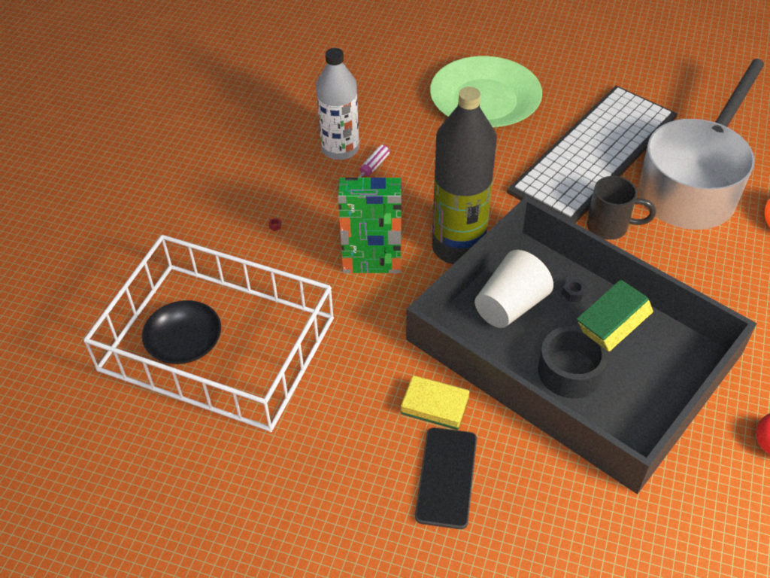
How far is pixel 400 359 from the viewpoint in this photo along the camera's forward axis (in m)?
1.410

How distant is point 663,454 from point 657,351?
7.66 inches

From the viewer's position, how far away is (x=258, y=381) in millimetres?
1387

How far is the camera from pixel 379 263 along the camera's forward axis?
58.96 inches

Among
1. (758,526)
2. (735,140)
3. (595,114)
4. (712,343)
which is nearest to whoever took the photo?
(758,526)

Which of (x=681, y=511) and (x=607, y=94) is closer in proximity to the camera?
(x=681, y=511)

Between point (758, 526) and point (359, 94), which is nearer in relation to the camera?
point (758, 526)

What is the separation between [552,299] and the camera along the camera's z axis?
147.5 centimetres

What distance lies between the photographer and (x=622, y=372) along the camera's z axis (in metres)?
1.387

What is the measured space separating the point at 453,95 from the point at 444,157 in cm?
46.1

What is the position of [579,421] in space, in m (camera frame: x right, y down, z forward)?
(0.256, 0.175, 1.252)

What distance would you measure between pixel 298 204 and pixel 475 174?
0.371 meters

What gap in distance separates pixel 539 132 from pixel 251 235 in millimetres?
563

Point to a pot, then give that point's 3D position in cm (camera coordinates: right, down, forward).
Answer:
[699,165], at (55.1, -21.5, 166.2)

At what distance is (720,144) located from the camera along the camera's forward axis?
1.615m

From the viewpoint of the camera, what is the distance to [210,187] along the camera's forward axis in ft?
5.406

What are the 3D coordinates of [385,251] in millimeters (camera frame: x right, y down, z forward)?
(1, -58, 1477)

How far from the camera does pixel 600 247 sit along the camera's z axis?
1462 millimetres
